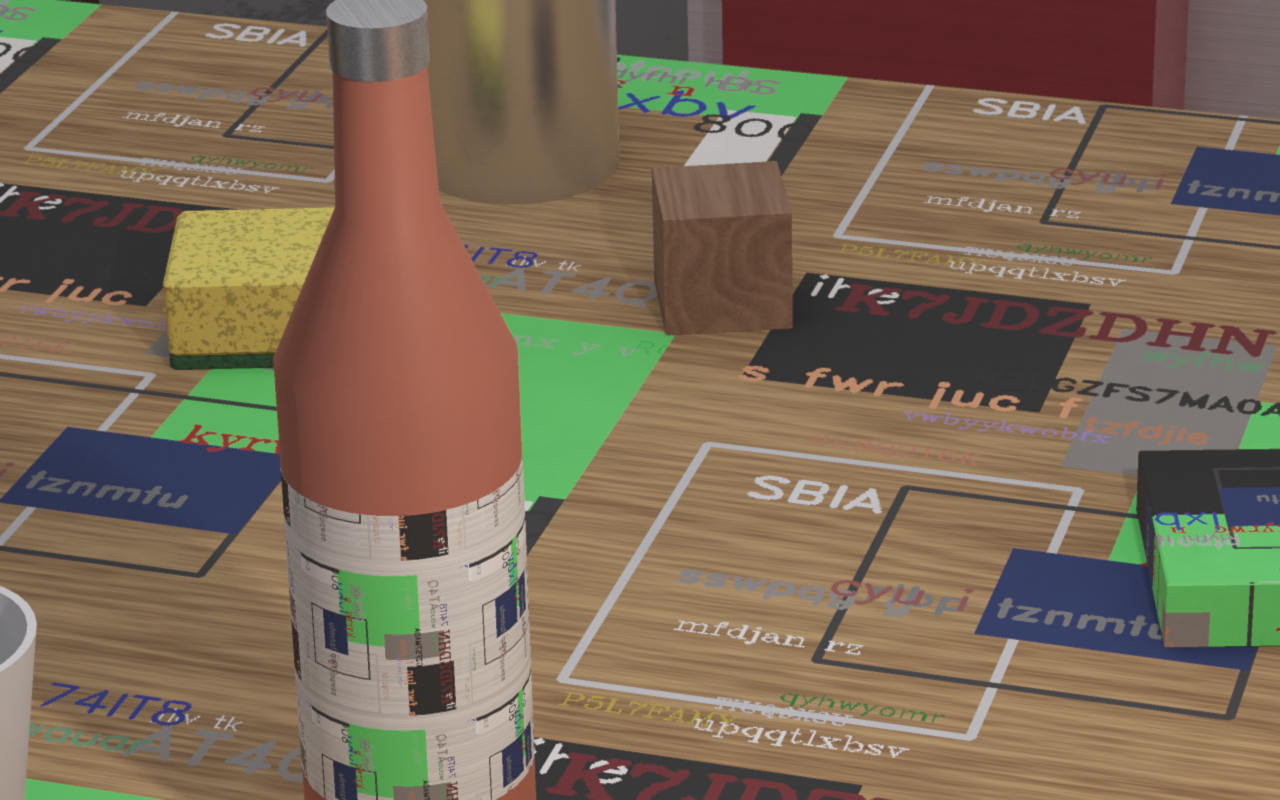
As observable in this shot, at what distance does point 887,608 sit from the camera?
1478 mm

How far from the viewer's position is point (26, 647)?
131.1 cm

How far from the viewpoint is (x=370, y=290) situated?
1218 mm

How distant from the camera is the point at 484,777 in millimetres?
1289

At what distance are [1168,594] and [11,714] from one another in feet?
1.354

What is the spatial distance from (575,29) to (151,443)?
29.7 centimetres

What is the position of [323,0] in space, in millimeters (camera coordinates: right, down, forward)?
(-291, -368, 3724)

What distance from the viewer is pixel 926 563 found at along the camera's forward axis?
1.507m

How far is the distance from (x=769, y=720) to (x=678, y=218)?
31.1cm

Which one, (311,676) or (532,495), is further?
(532,495)

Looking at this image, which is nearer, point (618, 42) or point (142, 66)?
point (142, 66)

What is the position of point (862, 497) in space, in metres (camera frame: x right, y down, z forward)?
(0.086, 0.037, 1.554)

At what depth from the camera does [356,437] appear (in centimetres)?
122.6

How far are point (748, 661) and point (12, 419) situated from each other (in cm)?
35.4

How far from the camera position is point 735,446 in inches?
62.73

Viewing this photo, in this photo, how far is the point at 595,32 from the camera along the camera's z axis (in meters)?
1.786

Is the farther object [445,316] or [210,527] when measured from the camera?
[210,527]
